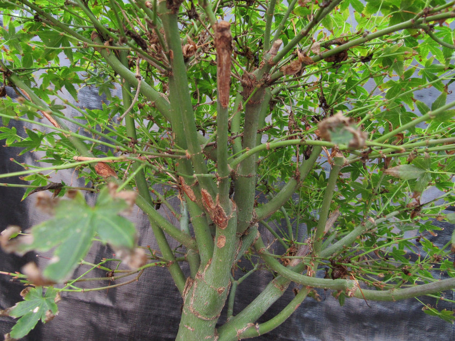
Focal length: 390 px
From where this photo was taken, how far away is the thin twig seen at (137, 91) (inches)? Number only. 11.6
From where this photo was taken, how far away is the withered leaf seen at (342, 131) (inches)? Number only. 7.6
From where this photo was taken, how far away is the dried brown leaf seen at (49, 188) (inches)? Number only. 13.5
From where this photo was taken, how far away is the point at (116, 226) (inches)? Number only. 7.2
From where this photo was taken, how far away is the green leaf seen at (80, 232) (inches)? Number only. 7.3
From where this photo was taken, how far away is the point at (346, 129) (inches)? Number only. 7.6
